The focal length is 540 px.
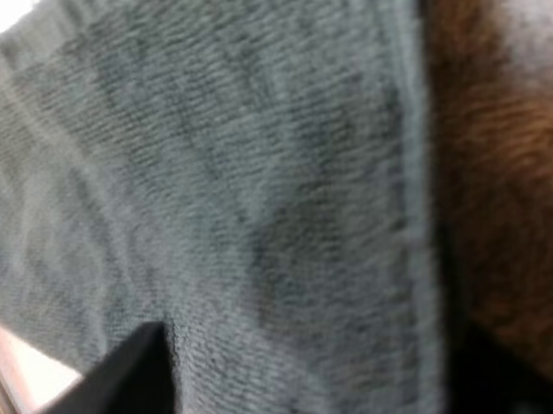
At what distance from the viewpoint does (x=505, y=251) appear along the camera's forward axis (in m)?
0.093

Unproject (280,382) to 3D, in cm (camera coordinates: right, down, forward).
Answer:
(0.1, 4.5, 13.8)

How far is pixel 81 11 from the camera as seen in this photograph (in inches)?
5.79

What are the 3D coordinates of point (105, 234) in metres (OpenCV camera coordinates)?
(-0.058, 0.010, 0.184)

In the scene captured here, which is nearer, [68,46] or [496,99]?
[496,99]

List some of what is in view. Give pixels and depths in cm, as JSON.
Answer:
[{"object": "towel", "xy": [257, 191], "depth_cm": 12.2}]

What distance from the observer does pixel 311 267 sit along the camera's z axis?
11.7 centimetres

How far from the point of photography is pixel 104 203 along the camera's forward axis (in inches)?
7.01

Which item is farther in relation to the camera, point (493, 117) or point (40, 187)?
point (40, 187)

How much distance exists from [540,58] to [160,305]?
0.439 ft

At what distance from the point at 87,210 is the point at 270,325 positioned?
0.087 metres

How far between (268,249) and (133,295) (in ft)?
0.256

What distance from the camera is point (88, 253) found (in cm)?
19.6

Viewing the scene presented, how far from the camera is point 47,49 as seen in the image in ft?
0.543

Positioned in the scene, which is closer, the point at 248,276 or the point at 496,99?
the point at 496,99

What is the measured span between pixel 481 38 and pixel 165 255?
11.0 cm

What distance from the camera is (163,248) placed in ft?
0.535

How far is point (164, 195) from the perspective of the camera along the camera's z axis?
15.5 centimetres
